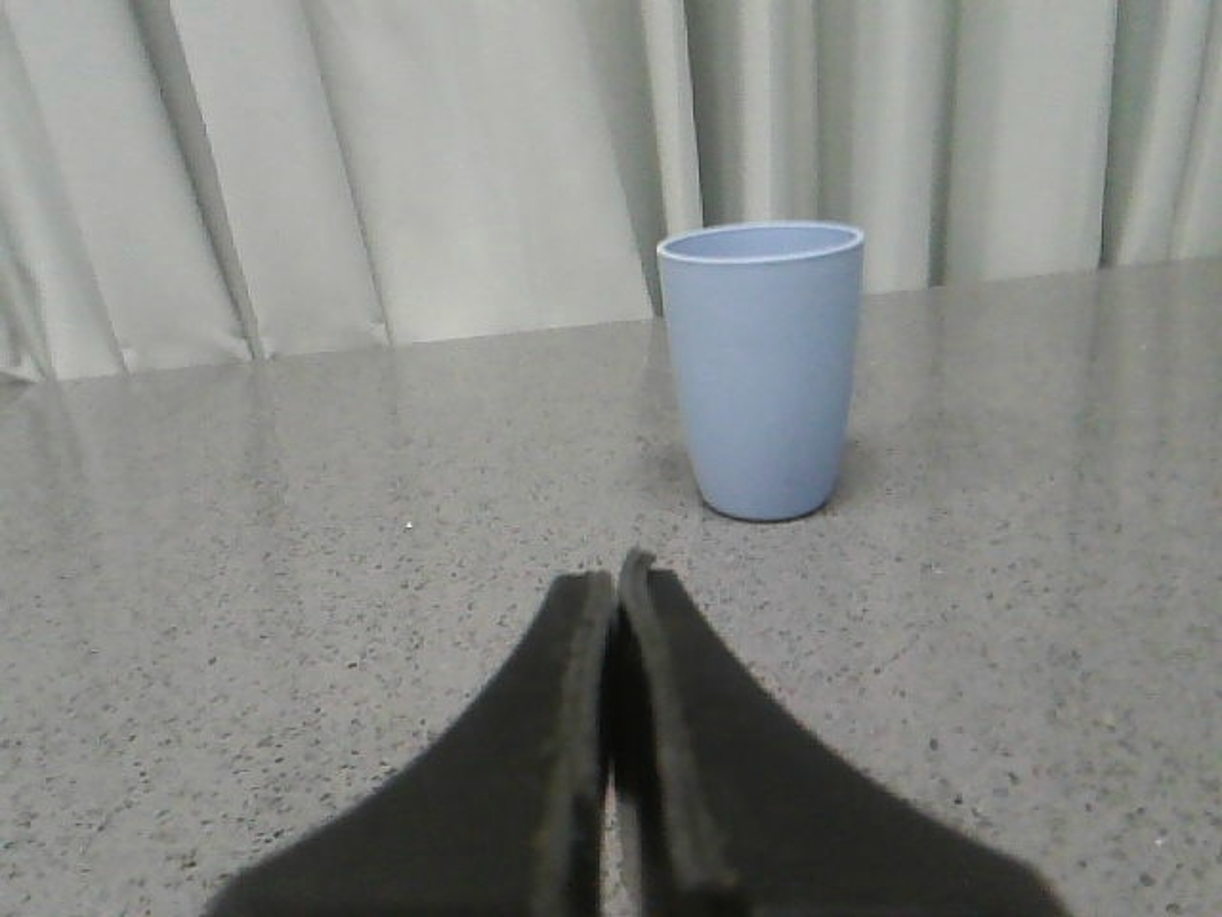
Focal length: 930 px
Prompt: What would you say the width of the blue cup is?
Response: Approx. 6.7 centimeters

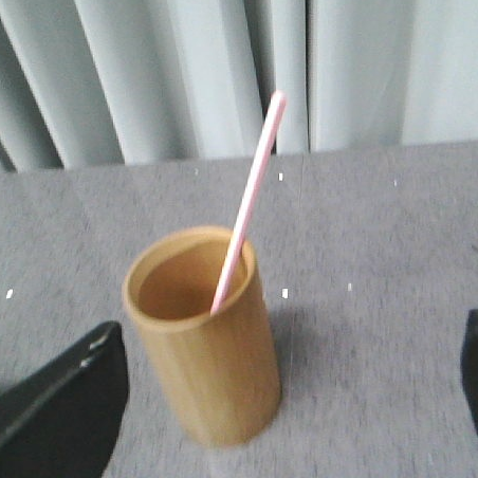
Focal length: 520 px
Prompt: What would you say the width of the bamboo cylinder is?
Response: Approx. 7.5 centimeters

